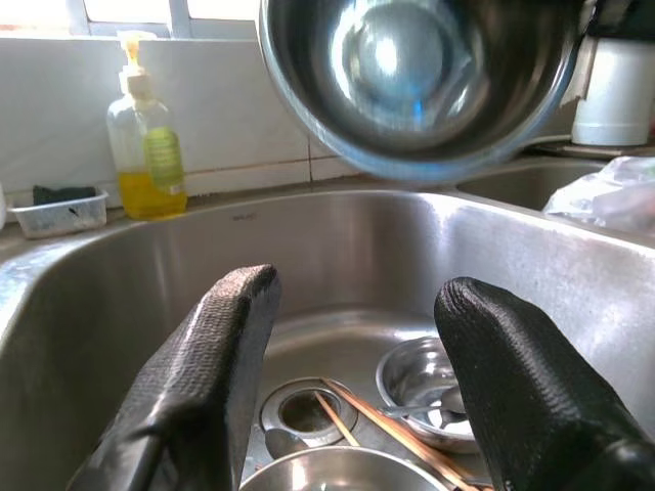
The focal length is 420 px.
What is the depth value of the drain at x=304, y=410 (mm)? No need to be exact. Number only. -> 467
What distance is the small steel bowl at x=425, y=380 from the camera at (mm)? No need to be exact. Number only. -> 453
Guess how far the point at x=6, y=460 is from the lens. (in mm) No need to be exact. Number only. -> 192
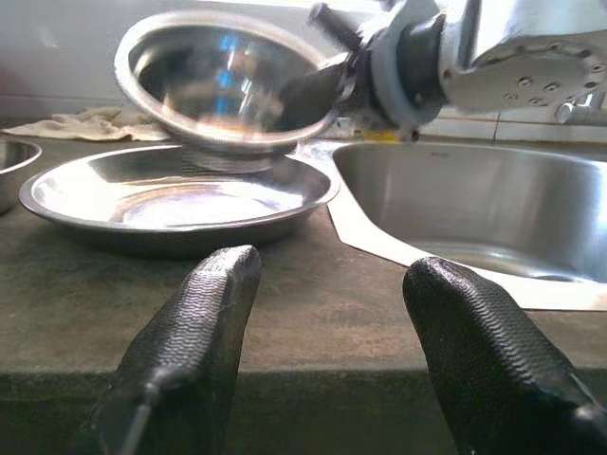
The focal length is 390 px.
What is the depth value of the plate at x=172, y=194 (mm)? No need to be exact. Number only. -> 293
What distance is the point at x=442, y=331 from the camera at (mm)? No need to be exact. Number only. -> 82
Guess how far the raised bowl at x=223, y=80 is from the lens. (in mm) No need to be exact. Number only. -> 256
